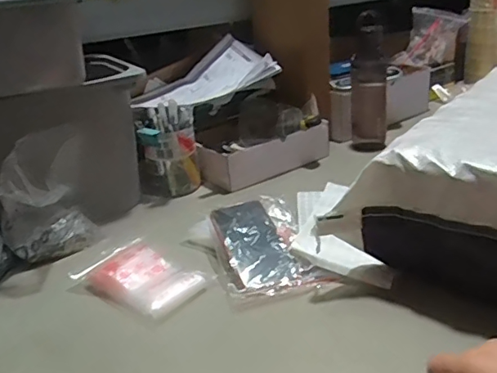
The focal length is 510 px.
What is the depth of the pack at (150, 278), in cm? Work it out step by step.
Edge pixels: (69, 289), (214, 277)
Actual span ≈ 18.1 cm
Apparent span = √((214 - 69)² + (289 - 277)²) = 145 px
Distance = focal length · actual span / apparent span = 510 · 18.1 / 145 = 63.7 cm
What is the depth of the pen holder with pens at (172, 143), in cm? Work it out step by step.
Edge pixels: (161, 103), (173, 197)
Actual span ≈ 16.4 cm
Apparent span = √((173 - 161)² + (197 - 103)²) = 95 px
Distance = focal length · actual span / apparent span = 510 · 16.4 / 95 = 88.0 cm
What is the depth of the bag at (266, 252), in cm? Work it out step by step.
Edge pixels: (233, 305), (338, 275)
Actual span ≈ 14.1 cm
Apparent span = √((338 - 233)² + (305 - 275)²) = 109 px
Distance = focal length · actual span / apparent span = 510 · 14.1 / 109 = 66.0 cm
